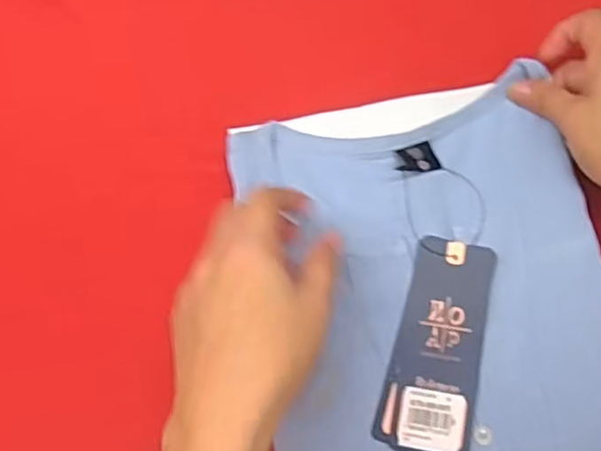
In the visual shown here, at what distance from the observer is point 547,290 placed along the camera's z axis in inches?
14.93

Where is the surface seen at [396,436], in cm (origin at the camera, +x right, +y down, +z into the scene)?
(5.4, 11.7, 37.6)

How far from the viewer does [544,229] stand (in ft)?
1.28

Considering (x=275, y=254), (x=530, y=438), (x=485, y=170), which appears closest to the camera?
(x=275, y=254)

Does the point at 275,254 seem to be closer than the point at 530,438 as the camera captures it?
Yes

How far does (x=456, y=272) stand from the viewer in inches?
15.32

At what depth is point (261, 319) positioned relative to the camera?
312 millimetres

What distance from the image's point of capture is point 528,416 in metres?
0.37

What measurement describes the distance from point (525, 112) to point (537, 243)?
87 millimetres

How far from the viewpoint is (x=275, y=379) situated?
0.31 metres

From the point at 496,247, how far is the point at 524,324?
0.05 metres

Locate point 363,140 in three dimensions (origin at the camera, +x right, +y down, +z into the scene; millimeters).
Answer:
(41, -54, 430)

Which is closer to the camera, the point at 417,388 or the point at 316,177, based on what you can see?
the point at 417,388

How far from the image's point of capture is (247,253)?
12.89 inches

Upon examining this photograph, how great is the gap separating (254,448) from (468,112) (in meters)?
0.25

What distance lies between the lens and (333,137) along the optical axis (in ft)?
1.42

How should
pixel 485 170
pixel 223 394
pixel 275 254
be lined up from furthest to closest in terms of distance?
pixel 485 170, pixel 275 254, pixel 223 394

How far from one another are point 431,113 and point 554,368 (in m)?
0.17

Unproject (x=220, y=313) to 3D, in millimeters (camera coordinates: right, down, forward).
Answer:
(-36, 40, 311)

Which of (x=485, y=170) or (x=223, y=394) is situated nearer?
(x=223, y=394)

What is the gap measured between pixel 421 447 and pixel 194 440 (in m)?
0.14

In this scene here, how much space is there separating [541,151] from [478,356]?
13.2 cm

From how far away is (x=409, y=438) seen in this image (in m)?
0.38
